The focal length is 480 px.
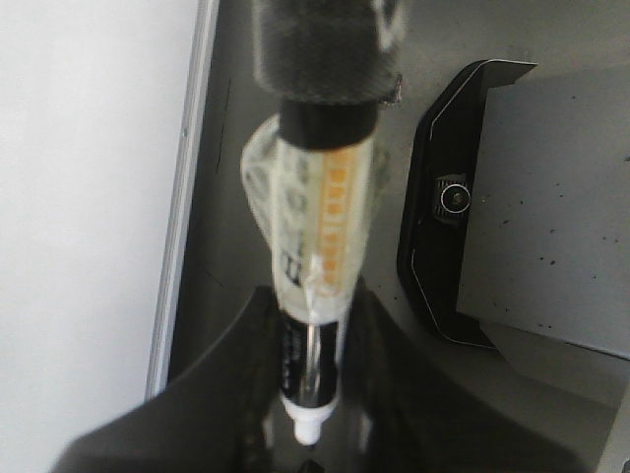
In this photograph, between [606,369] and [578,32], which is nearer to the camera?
[606,369]

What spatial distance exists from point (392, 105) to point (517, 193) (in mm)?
404

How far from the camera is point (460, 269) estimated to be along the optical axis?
0.85 meters

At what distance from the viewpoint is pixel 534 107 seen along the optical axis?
0.66 meters

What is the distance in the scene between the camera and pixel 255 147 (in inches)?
3.71

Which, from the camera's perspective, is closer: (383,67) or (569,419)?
(383,67)

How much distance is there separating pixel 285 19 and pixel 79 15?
0.27 metres

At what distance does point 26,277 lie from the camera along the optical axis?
279 millimetres

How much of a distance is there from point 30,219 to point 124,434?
0.26m

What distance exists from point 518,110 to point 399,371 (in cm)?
69.5

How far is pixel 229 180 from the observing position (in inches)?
40.78

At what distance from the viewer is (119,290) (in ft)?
1.09

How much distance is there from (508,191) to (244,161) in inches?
26.06

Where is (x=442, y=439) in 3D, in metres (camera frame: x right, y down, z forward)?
(0.017, 0.029, 0.064)

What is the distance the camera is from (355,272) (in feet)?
0.33

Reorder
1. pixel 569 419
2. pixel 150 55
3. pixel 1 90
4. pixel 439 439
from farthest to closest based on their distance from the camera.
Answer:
pixel 569 419
pixel 150 55
pixel 1 90
pixel 439 439

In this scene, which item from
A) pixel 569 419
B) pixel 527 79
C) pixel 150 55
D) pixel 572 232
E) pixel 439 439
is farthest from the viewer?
pixel 569 419

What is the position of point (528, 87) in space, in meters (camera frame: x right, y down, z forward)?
(0.298, -0.179, 0.684)

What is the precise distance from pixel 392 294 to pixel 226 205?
1.307 feet

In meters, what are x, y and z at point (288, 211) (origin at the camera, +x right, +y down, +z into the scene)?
(-0.005, -0.001, 0.087)

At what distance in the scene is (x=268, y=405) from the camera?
92 mm

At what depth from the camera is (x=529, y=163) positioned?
25.75 inches

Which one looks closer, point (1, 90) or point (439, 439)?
point (439, 439)
